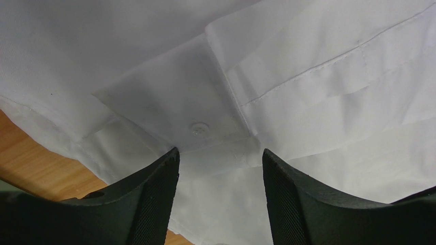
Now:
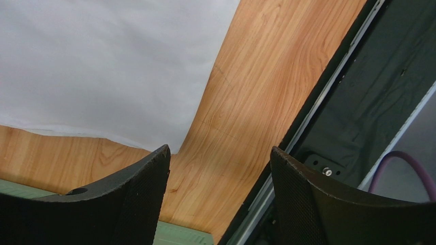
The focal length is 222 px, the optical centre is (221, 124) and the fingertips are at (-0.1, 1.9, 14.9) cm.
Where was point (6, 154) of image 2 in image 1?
[81, 187]
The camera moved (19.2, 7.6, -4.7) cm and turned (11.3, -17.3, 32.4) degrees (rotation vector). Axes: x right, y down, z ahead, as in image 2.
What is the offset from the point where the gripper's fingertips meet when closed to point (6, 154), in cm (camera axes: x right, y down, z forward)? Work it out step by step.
Match in image 1: (81, 187)
Lens distortion: small
With the camera's turn undone = (81, 187) rotated by (-11.3, 17.3, -32.4) degrees = (214, 275)
Disparity in x = 214 - 6 = 208 px
Pixels from centre = 214 - 221 = -7 px
Depth = (focal length × move right - pixels from centre × move ahead) / disparity = (222 × 19.2 - (-7) × (-4.7)) / 208 = (4262.4 - 32.9) / 208 = 4229.5 / 208 = 20.3 cm
Right of the camera ≈ -19.8 cm
Down from the camera ≈ 2.8 cm
Offset = (right, down, depth) - fingertips = (-19.8, 2.8, 20.3) - (-0.1, 1.9, 14.9) = (-19.7, 0.9, 5.4) cm
Between the fingers? no
